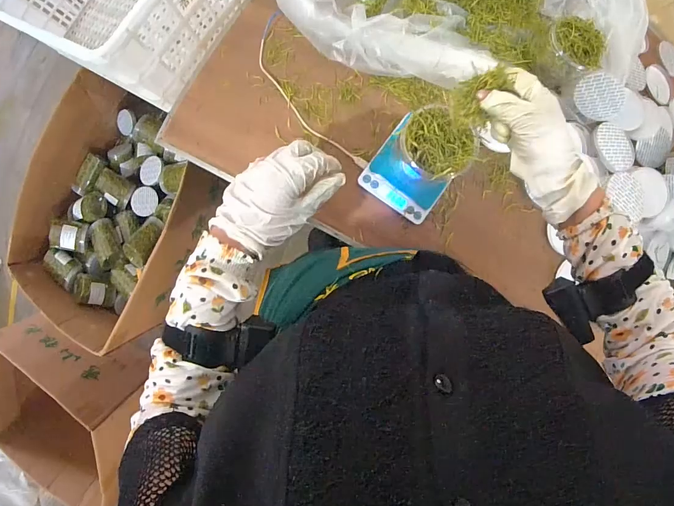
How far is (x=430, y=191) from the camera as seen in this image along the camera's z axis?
49.6 centimetres

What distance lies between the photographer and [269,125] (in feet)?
1.67

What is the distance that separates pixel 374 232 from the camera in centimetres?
51.9

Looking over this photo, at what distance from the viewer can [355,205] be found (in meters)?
0.52

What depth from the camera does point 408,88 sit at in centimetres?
49.4

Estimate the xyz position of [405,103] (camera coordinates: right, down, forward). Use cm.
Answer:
(9.0, -21.3, 49.7)

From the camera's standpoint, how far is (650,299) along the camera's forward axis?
0.804ft

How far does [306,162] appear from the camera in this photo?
0.34 meters

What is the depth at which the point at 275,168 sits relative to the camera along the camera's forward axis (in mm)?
333

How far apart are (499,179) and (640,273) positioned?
27.8cm

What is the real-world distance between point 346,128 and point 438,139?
0.17 meters

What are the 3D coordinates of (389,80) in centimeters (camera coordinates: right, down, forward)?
(6.5, -24.8, 49.3)

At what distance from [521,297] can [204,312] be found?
1.478 feet

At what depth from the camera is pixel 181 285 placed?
12.69 inches

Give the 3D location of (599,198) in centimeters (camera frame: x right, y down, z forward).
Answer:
(22.9, -5.2, 27.0)
